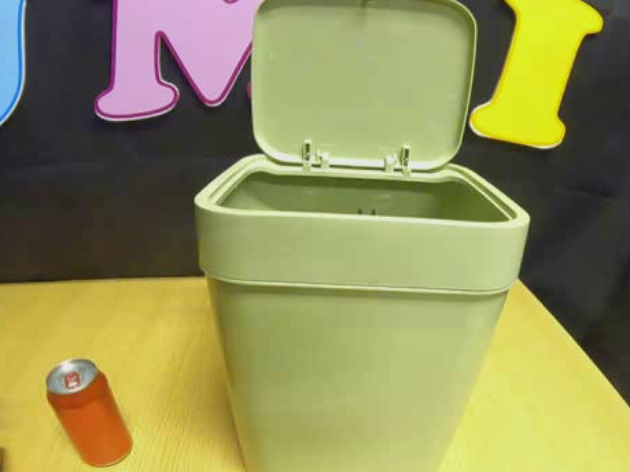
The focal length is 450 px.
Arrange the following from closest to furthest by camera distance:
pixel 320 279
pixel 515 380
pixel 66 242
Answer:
pixel 320 279 → pixel 515 380 → pixel 66 242

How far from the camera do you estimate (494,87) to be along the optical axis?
53.2 centimetres

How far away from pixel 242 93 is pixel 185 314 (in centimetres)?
35.4

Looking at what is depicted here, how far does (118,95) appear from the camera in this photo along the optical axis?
0.514 meters

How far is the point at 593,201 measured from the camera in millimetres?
621

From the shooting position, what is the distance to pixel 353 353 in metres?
0.253

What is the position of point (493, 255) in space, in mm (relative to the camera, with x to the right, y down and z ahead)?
(96, 9, 226)

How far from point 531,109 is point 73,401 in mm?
662

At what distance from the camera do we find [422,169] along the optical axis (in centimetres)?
38.9

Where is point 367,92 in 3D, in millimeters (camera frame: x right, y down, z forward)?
(43, -145, 370)

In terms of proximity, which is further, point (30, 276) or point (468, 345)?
point (30, 276)

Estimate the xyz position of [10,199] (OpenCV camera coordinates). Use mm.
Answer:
(-479, -97, 582)

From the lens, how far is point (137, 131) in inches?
21.51

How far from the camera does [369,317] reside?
0.242 meters

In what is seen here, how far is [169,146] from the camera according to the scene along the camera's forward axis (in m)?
0.564

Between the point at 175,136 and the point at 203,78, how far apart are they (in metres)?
0.096

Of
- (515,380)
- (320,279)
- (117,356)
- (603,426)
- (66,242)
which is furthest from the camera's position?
(66,242)

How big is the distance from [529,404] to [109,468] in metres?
0.458

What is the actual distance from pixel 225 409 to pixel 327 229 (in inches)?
12.36

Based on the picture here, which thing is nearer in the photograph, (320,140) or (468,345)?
(468,345)

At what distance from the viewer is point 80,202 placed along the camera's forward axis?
0.603m

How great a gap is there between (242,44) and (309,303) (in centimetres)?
41.1

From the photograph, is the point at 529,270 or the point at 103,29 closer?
the point at 103,29
